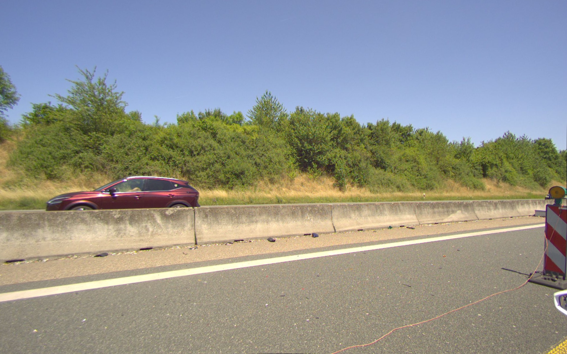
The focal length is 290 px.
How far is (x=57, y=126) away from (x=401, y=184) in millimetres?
40613

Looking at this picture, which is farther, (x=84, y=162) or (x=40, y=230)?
(x=84, y=162)

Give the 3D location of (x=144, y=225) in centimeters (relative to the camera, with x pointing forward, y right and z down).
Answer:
(606, -294, 93)

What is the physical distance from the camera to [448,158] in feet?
167

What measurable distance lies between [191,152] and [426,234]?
25.4 meters

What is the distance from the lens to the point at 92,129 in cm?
2636

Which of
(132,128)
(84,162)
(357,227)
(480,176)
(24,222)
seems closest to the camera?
(24,222)

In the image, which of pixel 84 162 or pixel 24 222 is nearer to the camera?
pixel 24 222

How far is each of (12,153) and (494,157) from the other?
78224 mm

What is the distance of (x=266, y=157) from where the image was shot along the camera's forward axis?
109 feet

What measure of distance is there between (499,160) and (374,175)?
44.9m

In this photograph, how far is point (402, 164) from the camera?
152 feet

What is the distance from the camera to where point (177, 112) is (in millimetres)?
44537

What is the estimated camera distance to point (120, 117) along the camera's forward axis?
27.2 meters

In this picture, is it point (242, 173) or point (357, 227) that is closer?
point (357, 227)

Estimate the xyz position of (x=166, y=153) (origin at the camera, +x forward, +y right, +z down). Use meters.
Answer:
(27.28, -11.16, -2.34)

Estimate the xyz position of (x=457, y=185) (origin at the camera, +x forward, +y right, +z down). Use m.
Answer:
(50.26, 29.73, 1.16)

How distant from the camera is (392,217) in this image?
10.0 metres

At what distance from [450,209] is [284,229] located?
8.07 m

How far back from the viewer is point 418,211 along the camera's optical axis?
10.9m

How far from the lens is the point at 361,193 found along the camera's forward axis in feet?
109

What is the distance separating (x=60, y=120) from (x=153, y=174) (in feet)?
31.6

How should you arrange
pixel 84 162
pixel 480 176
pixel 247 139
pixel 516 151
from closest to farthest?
pixel 84 162, pixel 247 139, pixel 480 176, pixel 516 151
